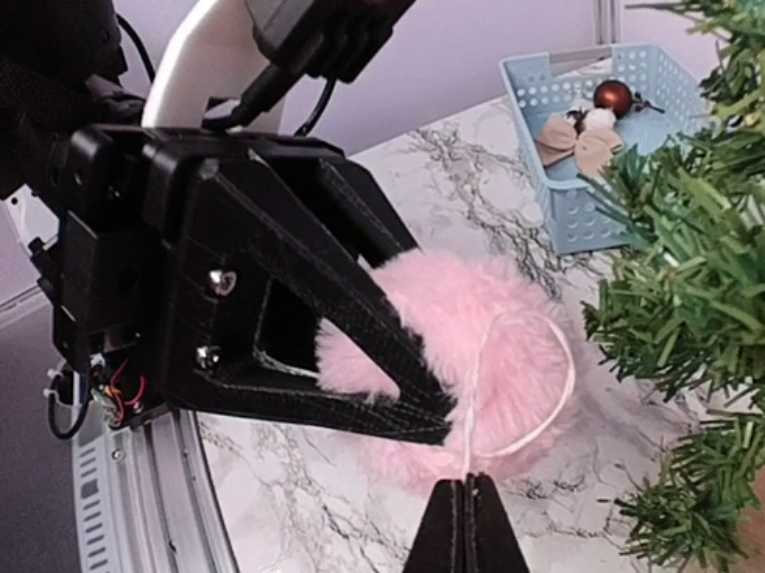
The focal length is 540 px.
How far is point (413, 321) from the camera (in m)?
0.111
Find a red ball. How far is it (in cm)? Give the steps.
Position in the image: (614, 94)
Endpoints: (597, 88), (631, 105)
Apparent size = sqrt((631 - 597)^2 + (105 - 88)^2) = 38 px
Actual size: about 4.6 cm
Depth = focal length * actual size / apparent size = 540 * 4.6 / 38 = 65.4 cm
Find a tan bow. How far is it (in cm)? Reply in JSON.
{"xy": [592, 148], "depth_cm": 57.3}
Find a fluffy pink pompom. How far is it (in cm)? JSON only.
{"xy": [451, 299], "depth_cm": 11.1}
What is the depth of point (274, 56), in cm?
11.7
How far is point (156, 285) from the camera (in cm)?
12.0
